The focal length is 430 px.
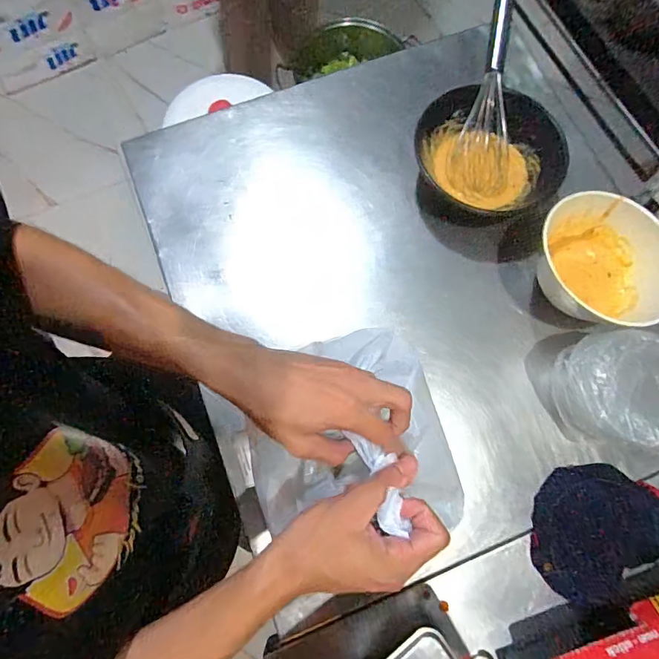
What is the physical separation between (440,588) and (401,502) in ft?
0.888

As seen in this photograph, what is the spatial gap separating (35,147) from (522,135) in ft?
6.313

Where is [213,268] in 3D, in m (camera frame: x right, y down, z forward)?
(-0.161, -0.085, 0.594)

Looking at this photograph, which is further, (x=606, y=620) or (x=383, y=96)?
(x=383, y=96)

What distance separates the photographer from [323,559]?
0.957ft

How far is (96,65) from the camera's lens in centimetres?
179.3

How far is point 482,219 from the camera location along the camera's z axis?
23.06 inches

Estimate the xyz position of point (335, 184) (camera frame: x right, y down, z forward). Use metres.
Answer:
(0.009, -0.209, 0.616)

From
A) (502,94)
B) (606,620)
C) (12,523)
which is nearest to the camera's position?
(12,523)

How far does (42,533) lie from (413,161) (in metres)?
0.599

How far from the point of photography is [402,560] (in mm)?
289

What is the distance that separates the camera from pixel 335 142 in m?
0.638

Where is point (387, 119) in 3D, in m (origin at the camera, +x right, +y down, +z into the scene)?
(0.086, -0.314, 0.638)

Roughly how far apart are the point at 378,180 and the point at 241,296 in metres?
0.266

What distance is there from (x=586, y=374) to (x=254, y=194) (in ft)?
1.577

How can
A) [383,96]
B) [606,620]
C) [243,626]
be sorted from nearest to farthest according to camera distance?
1. [243,626]
2. [606,620]
3. [383,96]

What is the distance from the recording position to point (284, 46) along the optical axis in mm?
1812

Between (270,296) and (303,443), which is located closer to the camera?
(303,443)

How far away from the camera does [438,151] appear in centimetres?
59.6

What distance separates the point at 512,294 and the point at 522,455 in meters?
0.211

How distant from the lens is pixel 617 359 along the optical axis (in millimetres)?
434

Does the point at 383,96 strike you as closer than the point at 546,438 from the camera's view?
No

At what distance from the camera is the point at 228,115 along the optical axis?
652 millimetres
